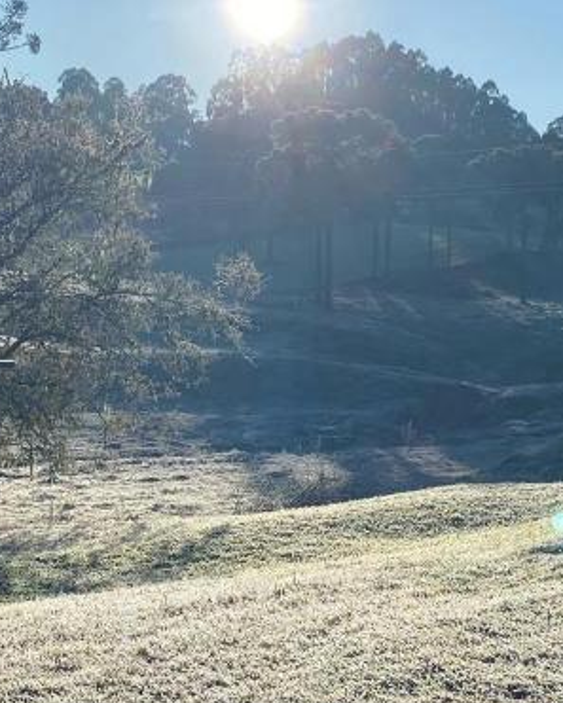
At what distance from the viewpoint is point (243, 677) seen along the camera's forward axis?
7116 millimetres

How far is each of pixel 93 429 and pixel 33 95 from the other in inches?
562

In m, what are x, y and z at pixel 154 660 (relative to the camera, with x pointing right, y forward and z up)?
(-0.78, 7.72, -1.93)

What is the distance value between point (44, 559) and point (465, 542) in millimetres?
6189

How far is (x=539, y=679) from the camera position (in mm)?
6527

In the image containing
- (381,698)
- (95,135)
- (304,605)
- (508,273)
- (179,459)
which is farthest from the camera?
(508,273)

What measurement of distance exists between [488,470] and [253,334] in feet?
80.6

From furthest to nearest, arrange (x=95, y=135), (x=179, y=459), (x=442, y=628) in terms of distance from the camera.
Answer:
1. (x=179, y=459)
2. (x=95, y=135)
3. (x=442, y=628)

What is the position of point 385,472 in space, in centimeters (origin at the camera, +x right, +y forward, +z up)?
(257, 2905, -295)

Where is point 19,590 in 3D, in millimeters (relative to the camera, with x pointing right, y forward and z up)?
(-3089, 14817, -2834)

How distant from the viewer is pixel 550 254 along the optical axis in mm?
77140

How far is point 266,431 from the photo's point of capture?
36745 mm

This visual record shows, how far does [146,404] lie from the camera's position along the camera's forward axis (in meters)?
40.0

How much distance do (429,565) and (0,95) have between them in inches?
560

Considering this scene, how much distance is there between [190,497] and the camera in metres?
23.6

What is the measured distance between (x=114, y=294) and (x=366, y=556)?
1015cm

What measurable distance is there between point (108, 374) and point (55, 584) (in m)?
7.49

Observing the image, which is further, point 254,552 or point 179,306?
point 179,306

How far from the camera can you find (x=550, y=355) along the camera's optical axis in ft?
176

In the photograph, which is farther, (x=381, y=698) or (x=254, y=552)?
(x=254, y=552)

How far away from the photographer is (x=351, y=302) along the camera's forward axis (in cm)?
6311

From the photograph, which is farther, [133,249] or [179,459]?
[179,459]

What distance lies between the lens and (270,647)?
7833mm
